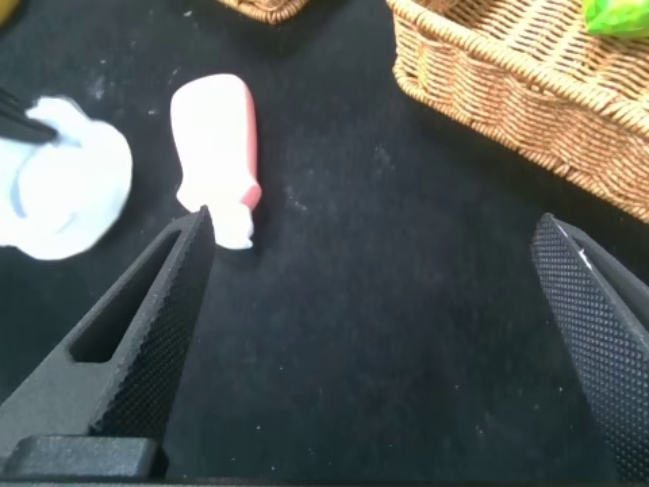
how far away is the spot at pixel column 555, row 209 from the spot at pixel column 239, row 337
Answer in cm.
19.3
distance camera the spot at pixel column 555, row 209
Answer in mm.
240
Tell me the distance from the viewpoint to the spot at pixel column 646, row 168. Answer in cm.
19.5
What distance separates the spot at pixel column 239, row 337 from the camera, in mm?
255
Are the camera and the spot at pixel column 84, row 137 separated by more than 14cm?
yep
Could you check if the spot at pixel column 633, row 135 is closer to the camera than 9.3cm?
nope
